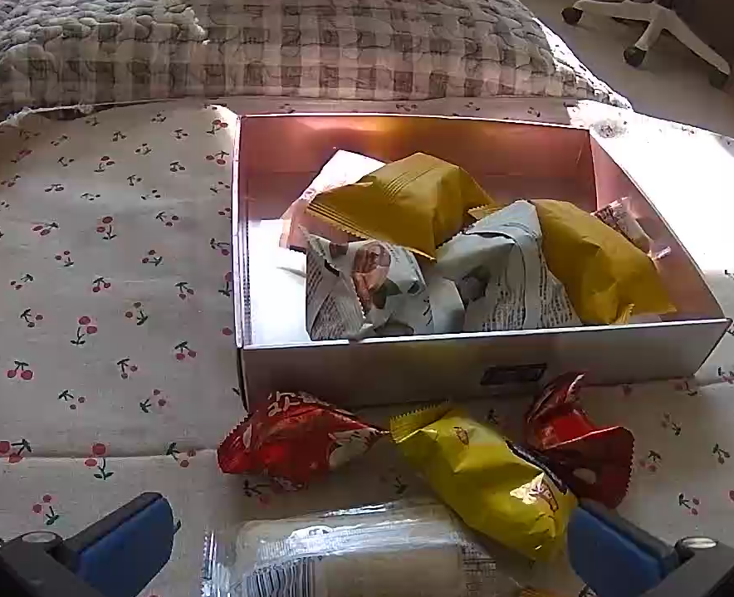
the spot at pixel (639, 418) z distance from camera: 29.3 cm
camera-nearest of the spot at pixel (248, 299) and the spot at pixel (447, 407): the spot at pixel (447, 407)
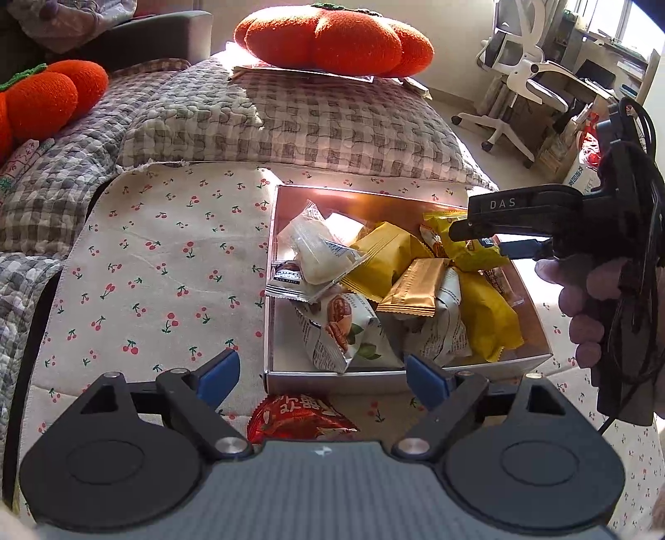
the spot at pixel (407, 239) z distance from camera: 27.8 cm
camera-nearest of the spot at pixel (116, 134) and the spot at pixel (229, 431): the spot at pixel (229, 431)
